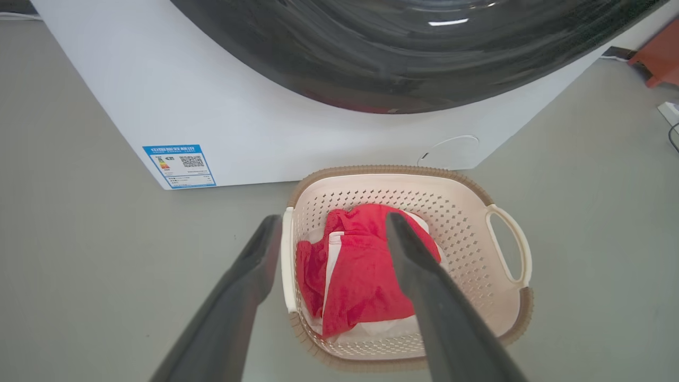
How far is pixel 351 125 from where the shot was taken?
0.353 metres

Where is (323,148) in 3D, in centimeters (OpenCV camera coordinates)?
(-2.2, -5.2, 38.9)

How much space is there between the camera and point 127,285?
1.162 ft

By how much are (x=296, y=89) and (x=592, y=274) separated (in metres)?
0.664

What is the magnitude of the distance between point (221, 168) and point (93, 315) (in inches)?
10.23

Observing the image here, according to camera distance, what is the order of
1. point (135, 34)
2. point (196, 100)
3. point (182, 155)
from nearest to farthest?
1. point (135, 34)
2. point (196, 100)
3. point (182, 155)

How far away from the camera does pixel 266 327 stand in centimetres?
35.9

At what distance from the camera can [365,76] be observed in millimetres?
254

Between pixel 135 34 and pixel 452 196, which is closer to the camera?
pixel 135 34

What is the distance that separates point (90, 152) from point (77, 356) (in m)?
0.329

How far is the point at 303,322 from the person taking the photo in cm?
28.7

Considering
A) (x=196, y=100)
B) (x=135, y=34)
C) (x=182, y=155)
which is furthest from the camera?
(x=182, y=155)

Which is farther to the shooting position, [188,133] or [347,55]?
[188,133]

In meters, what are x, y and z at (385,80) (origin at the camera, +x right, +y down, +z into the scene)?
(0.049, -0.104, 0.262)

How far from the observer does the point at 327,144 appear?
381 mm

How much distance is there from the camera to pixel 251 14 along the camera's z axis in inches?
7.48

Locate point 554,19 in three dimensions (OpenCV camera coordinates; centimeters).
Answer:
(19.9, -14.9, 22.5)

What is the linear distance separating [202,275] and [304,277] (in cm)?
15.3

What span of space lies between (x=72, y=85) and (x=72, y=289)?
0.430 meters

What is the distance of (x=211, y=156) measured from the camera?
36.0cm

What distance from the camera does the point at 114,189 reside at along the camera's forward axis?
0.423 metres

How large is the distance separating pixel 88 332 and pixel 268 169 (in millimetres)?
323

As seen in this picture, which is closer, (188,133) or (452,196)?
(188,133)
